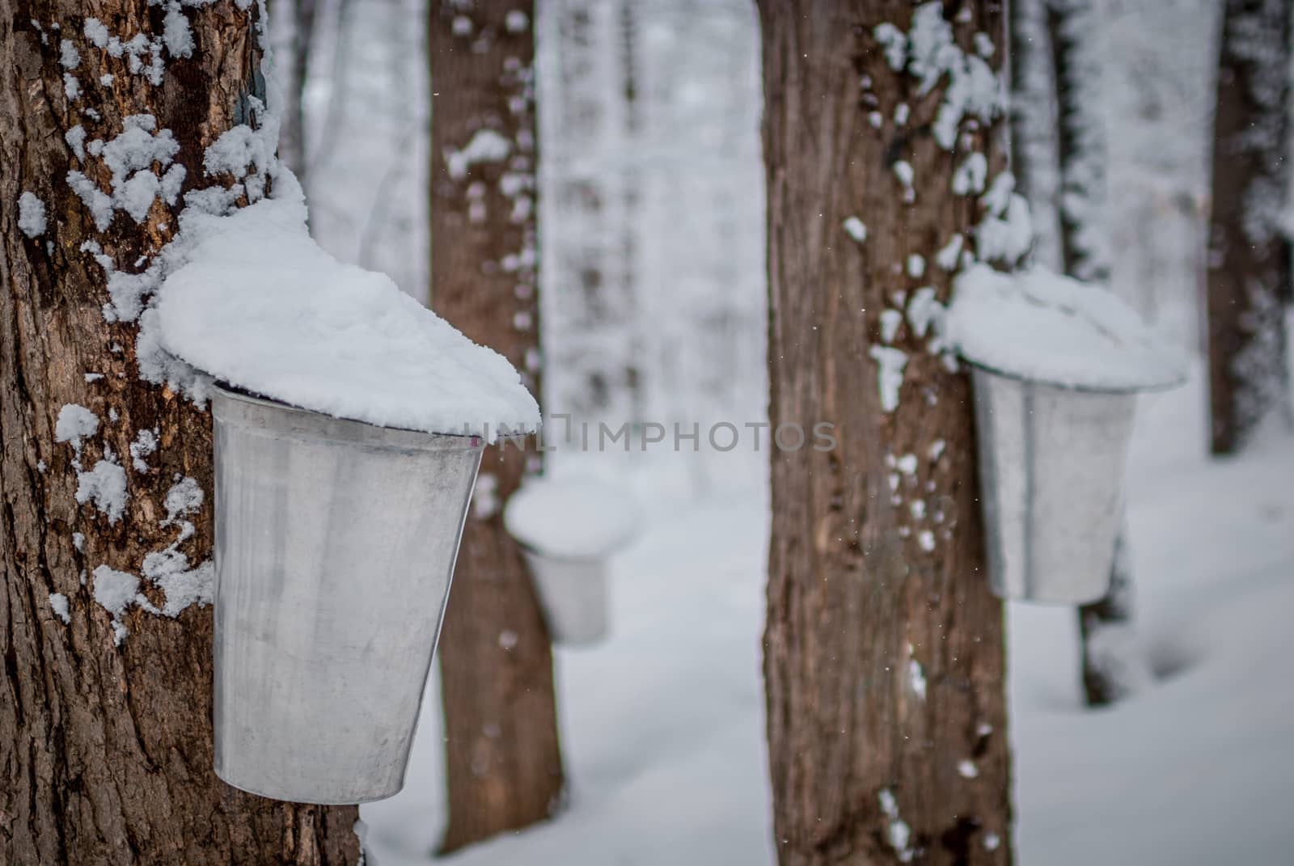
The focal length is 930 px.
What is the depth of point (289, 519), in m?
0.702
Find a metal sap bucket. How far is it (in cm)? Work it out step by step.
Location: (329, 596)
Endpoints: (310, 801), (340, 421)
Size in pixels = sqrt((340 - 310)**2 + (801 - 421)**2) = 381 px
True size ~ 29.8 cm
Distance from the camera = focal length * true size / size in pixels = 930 * 29.8 / 381 = 72.7 cm
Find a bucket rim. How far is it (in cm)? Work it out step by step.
Location: (344, 424)
Endpoints: (215, 394), (482, 448)
Size in pixels = sqrt((482 - 215)**2 + (448 - 394)**2) = 272 px
True size ~ 20.1 cm
Distance from the camera = focal length * true size / size in pixels = 930 * 20.1 / 272 = 68.7 cm
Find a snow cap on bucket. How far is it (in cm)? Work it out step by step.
Location: (323, 331)
Endpoints: (172, 252), (537, 424)
Size in pixels = sqrt((537 - 172)**2 + (424 - 252)**2) = 403 px
True size ~ 29.9 cm
Distance from the camera = focal length * true size / size in pixels = 930 * 29.9 / 403 = 69.0 cm
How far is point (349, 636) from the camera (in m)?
0.727
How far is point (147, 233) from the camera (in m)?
0.740
